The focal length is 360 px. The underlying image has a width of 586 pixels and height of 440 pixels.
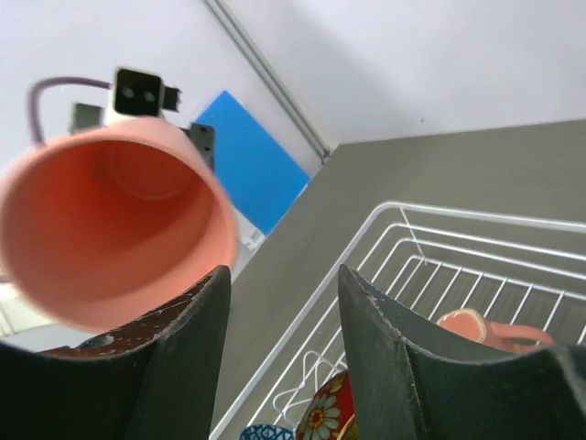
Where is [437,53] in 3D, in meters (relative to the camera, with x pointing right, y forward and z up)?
(0.246, 0.606, 0.289)

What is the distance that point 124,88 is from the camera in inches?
12.49

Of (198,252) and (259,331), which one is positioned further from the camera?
(259,331)

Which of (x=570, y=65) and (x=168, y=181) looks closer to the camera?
(x=168, y=181)

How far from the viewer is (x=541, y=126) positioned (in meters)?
0.584

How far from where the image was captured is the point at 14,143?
2.161 ft

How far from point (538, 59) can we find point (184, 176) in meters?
0.559

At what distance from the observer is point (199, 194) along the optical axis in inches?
8.20

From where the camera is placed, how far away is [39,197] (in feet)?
0.466

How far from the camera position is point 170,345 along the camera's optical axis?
0.245 feet

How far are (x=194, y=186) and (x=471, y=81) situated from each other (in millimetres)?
578

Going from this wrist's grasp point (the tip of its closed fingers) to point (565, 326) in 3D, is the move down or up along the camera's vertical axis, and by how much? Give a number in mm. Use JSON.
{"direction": "down", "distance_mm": 89}

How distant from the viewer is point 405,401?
0.066 metres

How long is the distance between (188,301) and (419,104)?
2.376 feet

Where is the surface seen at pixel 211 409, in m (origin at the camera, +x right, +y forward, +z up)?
(-0.026, 0.114, -0.059)

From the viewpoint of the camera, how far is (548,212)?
47.5 cm

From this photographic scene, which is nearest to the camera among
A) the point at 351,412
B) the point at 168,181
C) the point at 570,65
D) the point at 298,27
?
the point at 168,181

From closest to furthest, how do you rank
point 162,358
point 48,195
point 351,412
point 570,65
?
point 162,358
point 48,195
point 351,412
point 570,65

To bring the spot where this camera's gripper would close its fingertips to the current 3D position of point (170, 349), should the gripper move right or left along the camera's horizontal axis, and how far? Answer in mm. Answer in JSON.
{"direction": "left", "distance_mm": 22}

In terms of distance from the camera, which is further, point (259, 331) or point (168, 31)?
point (168, 31)

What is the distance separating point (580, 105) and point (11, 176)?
69.3cm

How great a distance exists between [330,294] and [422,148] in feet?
1.212

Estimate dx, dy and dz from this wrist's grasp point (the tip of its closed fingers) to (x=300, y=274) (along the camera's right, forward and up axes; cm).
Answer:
(1.9, 55.3, -8.0)

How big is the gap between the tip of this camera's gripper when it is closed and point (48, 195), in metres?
0.104

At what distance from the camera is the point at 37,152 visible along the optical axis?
115mm

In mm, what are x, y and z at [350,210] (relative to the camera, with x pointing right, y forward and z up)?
(119, 745, 26)

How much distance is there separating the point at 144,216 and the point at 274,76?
783mm
